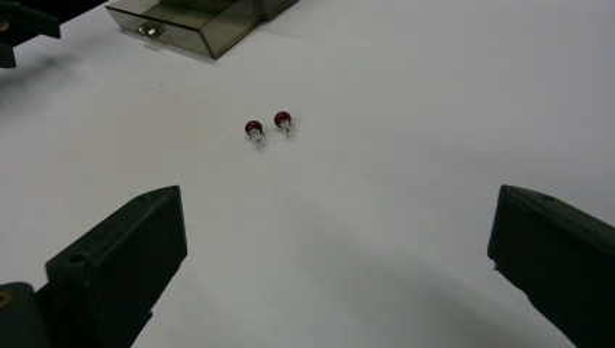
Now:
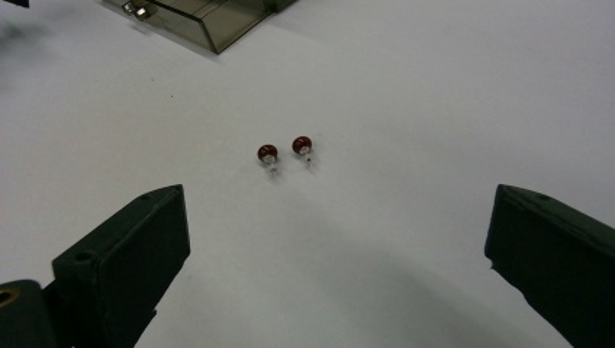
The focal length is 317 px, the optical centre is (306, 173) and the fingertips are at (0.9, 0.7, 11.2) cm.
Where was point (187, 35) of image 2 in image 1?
[191, 48]
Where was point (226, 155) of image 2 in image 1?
[220, 135]
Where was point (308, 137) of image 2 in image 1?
[288, 113]
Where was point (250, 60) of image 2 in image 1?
[243, 61]
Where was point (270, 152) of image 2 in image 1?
[255, 127]
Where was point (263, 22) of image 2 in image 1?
[255, 30]
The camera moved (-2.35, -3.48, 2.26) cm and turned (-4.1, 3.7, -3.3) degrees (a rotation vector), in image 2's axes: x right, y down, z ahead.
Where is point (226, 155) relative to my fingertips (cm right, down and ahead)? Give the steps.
Match in image 1: (220, 135)
Lens distortion: small
Corrected for the turn = (220, 135) rotated by (4.1, -3.7, 3.3) degrees = (200, 105)
Shift in y = 105 - 155 = -50 px
Pixels from centre = 105 - 173 = -68 px
Depth = (focal length * move down - pixels from centre * move ahead) / shift = (317 * (-3.48) - (-68) * 2.26) / (-50) = (-1103.16 - (-153.68)) / (-50) = -949.48 / (-50) = 19.0 cm
Right of the camera = (x - centre x) * depth / focal length = (226 - 306) * 19.0 / 317 = -4.8 cm
Down from the camera = (y - centre y) * depth / focal length = (155 - 173) * 19.0 / 317 = -1.1 cm
From the fingertips = (right, down, depth) - fingertips = (-4.8, -1.1, 19.0) - (0.9, 0.7, 11.2) = (-5.7, -1.8, 7.8) cm
Would the fingertips close on that exact spot? no
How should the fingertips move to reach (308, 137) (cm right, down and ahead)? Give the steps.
Match in image 1: (288, 113)
Lens distortion: small
Corrected for the turn = (288, 113) rotated by (4.1, -3.7, 3.3) degrees = (271, 87)
Shift in y = 87 - 137 = -50 px
Pixels from centre = 87 - 173 = -86 px
Depth = (focal length * move down - pixels from centre * move ahead) / shift = (317 * (-3.48) - (-86) * 2.26) / (-50) = (-1103.16 - (-194.36)) / (-50) = -908.8 / (-50) = 18.2 cm
Right of the camera = (x - centre x) * depth / focal length = (308 - 306) * 18.2 / 317 = 0.1 cm
Down from the camera = (y - centre y) * depth / focal length = (137 - 173) * 18.2 / 317 = -2.1 cm
From the fingertips = (right, down, depth) - fingertips = (0.1, -2.1, 18.2) - (0.9, 0.7, 11.2) = (-0.8, -2.8, 7.0) cm
Would the fingertips close on that exact spot? no
